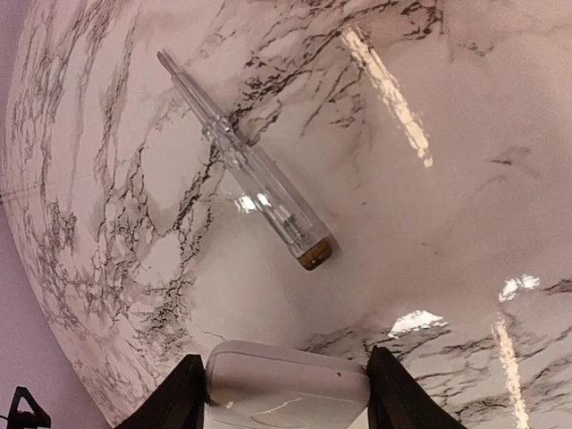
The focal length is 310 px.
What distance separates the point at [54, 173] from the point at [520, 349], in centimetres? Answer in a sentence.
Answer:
The 3D distance between the point at [54, 173] and the point at [520, 349] comes to 39.3cm.
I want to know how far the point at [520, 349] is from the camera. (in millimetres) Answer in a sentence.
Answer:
The point at [520, 349] is at a depth of 86mm.
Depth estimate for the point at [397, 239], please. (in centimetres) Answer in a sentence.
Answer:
The point at [397, 239] is at a depth of 10.5cm.
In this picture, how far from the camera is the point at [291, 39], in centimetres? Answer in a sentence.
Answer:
The camera is separated from the point at [291, 39] by 10.5cm.
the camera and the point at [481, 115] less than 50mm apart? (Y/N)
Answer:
N
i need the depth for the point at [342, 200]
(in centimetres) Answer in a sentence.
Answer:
The z-distance from the camera to the point at [342, 200] is 11.2cm.
